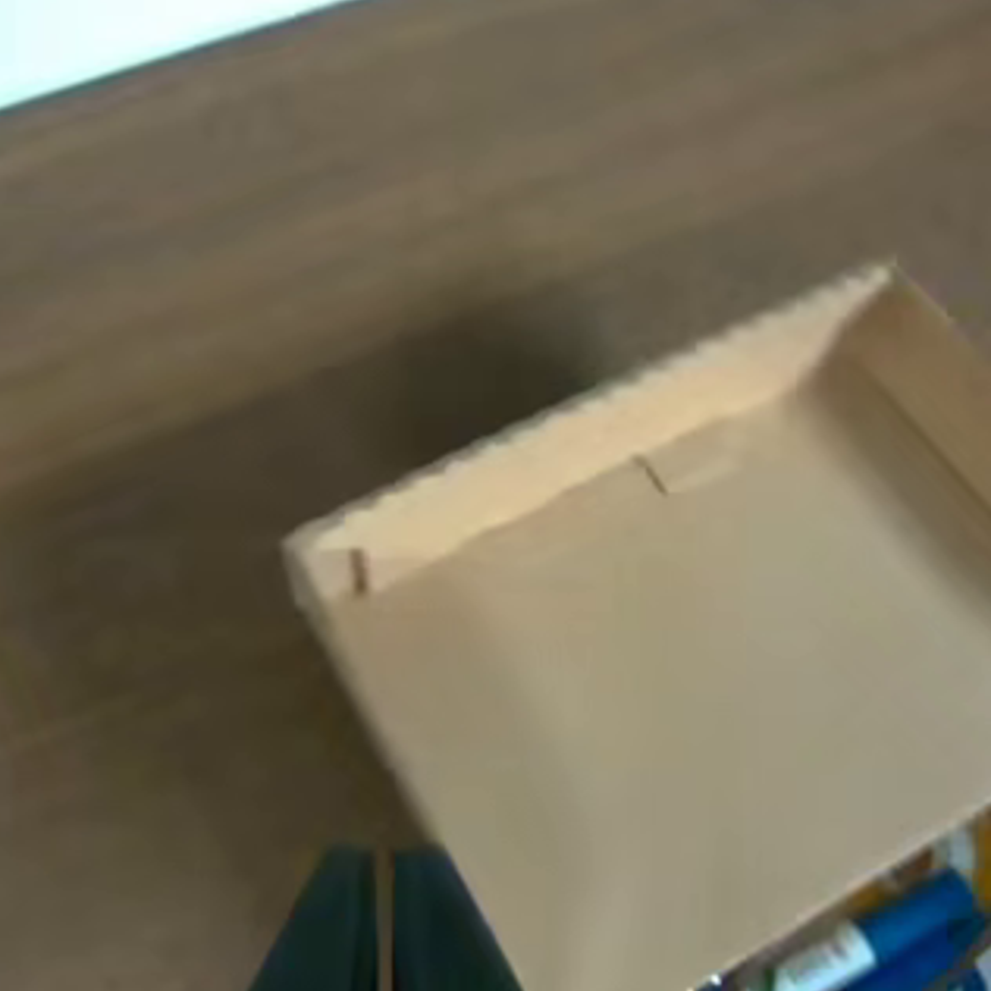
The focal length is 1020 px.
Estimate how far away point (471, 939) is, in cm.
7.3
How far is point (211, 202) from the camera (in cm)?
39.8
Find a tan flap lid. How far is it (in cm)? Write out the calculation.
Position in the image: (719, 650)
Edge pixels: (619, 383), (904, 852)
Span in the image = sqrt((904 - 619)^2 + (852 - 383)^2) = 549 px
Physical span ≈ 14.4 cm
Depth = focal length * physical span / span in the image = 1020 * 14.4 / 549 = 26.8 cm
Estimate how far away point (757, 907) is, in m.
0.255
